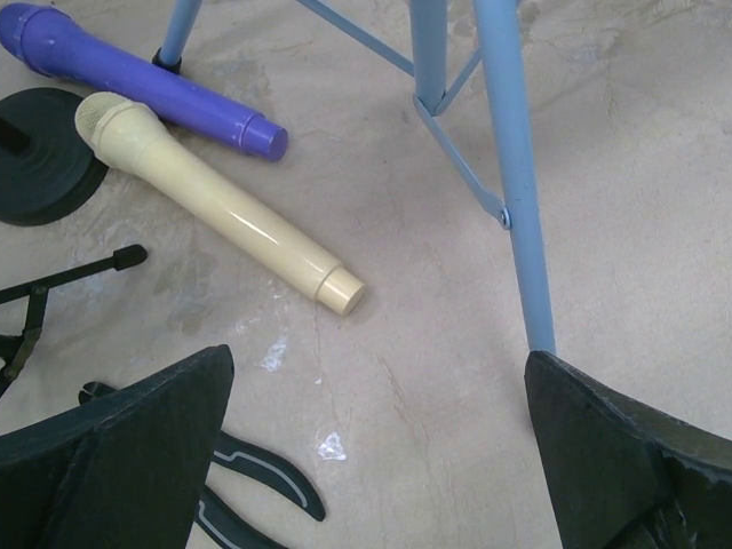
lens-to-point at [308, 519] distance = 0.299 m
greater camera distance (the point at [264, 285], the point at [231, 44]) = the point at [231, 44]
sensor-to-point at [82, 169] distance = 0.370 m
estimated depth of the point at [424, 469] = 0.297 m
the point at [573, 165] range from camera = 0.334 m
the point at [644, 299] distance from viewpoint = 0.303 m
